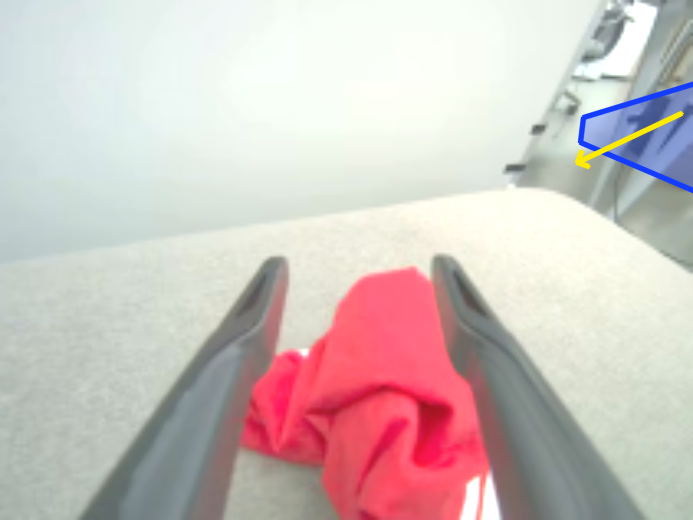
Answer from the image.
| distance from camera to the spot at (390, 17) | 47 cm |
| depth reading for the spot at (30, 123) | 41 cm |
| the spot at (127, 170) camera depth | 48 cm |
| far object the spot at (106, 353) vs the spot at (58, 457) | the spot at (106, 353) |
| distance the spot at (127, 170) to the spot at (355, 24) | 36 cm |
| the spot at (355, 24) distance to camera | 46 cm |
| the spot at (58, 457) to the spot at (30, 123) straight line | 41 cm |
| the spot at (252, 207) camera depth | 59 cm |
